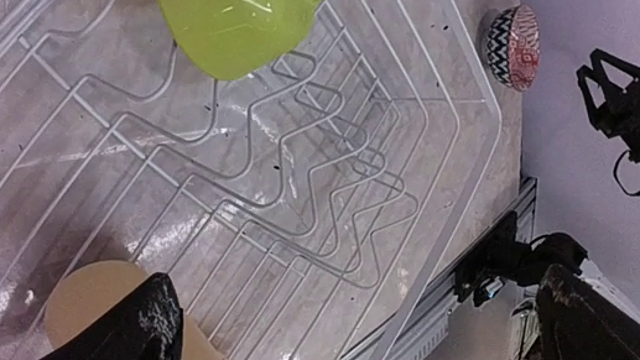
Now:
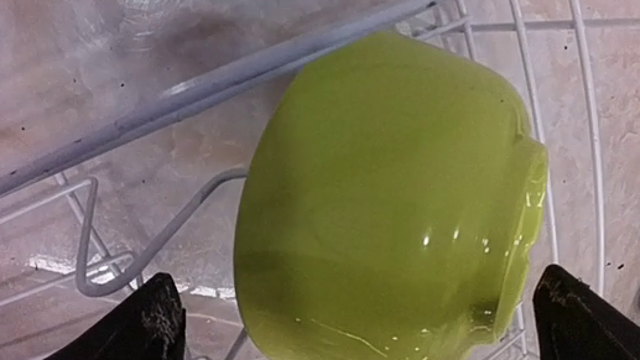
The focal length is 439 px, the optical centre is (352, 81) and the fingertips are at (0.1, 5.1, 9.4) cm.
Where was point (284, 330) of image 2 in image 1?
[192, 10]
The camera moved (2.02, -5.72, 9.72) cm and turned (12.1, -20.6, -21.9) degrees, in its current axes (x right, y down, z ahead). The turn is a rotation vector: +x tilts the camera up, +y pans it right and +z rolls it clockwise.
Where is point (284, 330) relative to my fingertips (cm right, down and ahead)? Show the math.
Same point in image 1: (192, 10)
Lens distortion: too large to triangulate
Depth ≈ 8.8 cm
Right of the camera ≈ -1.6 cm
Down from the camera ≈ 5.7 cm
Offset = (right, down, depth) - fingertips = (-1.6, 5.7, 8.8) - (0.1, 5.1, 9.4) = (-1.7, 0.6, -0.6) cm
If I closed now, would that point be between the fingertips? yes
